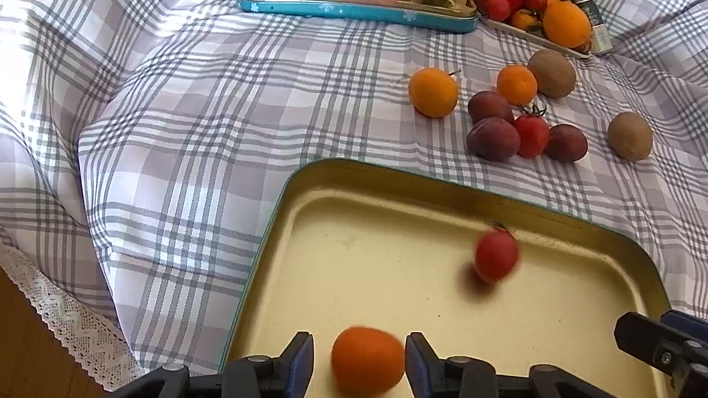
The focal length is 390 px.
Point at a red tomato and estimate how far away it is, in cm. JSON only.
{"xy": [496, 255], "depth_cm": 24.3}
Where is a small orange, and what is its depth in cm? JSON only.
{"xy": [368, 366], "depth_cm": 18.6}
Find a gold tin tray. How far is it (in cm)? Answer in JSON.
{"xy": [385, 224], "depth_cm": 27.5}
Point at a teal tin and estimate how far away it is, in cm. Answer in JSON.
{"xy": [359, 12], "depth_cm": 39.9}
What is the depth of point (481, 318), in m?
0.250
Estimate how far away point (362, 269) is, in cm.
25.5
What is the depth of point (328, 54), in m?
0.358
